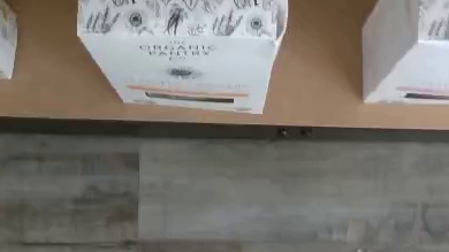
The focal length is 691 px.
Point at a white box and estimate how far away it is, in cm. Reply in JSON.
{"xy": [183, 18], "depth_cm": 40.7}
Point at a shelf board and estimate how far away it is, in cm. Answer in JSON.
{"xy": [46, 90], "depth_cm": 59.5}
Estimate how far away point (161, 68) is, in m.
0.47
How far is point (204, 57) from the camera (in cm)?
44.3
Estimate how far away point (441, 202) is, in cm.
64.1
